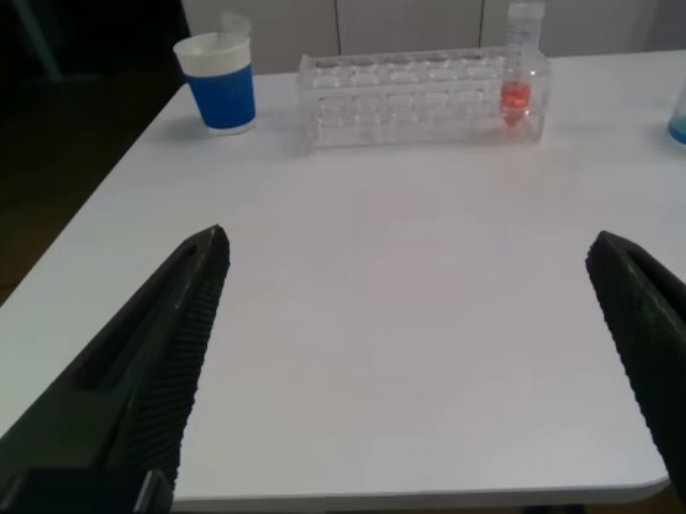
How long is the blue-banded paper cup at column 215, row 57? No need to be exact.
About 11 centimetres.
